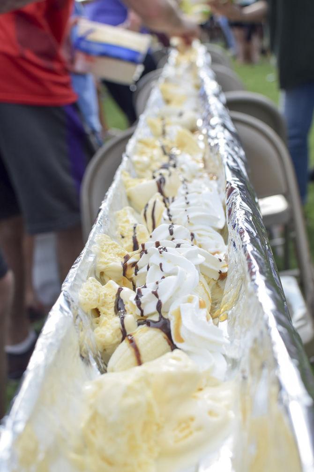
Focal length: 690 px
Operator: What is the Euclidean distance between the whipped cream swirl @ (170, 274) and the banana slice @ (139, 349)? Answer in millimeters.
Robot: About 77 millimetres.
